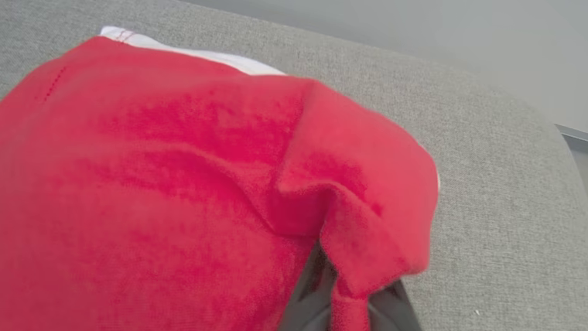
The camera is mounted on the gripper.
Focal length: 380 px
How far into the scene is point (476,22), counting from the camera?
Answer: I'd estimate 463 mm.
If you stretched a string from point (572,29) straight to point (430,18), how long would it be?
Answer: They're about 171 mm apart.
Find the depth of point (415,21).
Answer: It's about 483 mm away.
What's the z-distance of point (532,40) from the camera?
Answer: Looks like 461 mm.
